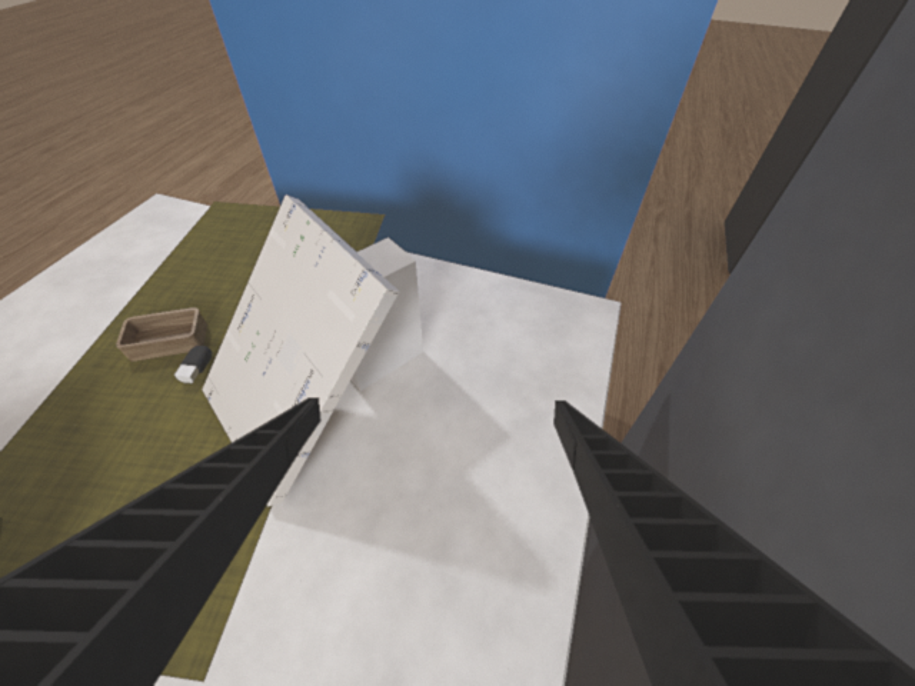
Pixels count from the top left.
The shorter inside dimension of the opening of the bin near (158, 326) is 38 millimeters.
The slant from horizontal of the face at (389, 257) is 0°.
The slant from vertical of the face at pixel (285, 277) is 41°.
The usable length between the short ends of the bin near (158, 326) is 70 millimeters.
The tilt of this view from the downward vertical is 40°.
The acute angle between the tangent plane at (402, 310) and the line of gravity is 0°.
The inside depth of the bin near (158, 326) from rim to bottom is 19 millimeters.
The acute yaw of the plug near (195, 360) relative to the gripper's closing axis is 84°.
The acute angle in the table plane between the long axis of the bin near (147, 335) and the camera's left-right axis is 14°.
